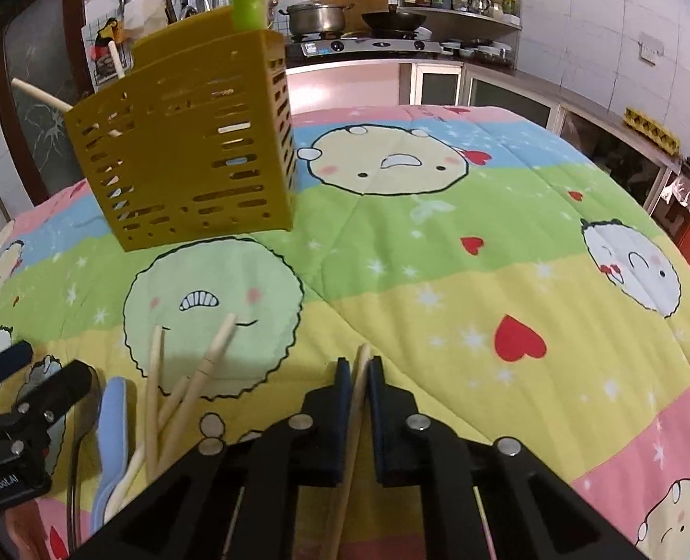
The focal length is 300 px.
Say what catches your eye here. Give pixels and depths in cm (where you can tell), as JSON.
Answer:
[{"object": "pot", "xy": [318, 17]}, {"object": "spoons", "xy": [112, 419]}, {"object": "quilt", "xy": [500, 261], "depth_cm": 15.1}]

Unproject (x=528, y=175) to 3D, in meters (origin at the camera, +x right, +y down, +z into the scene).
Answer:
(0.162, -0.095, 0.215)

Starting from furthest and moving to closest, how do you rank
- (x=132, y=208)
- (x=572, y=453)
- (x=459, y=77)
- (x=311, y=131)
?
(x=459, y=77), (x=311, y=131), (x=132, y=208), (x=572, y=453)

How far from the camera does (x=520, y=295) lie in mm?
135

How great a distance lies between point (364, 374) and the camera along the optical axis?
0.12 meters

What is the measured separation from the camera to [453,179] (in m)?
0.21

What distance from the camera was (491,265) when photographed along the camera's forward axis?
150 millimetres

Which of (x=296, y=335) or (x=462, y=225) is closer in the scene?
(x=296, y=335)

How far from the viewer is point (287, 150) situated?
185mm

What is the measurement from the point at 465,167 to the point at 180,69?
223mm

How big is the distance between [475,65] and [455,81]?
0.14m

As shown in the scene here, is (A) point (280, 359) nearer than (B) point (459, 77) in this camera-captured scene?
Yes

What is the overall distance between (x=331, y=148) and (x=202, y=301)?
0.19 meters

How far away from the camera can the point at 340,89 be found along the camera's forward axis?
102.4 cm

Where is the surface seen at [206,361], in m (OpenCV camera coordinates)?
(-0.068, 0.039, 0.129)

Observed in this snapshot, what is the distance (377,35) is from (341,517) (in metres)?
1.59

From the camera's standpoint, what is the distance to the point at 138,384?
119mm

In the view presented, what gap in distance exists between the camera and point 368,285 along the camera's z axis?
0.499 ft
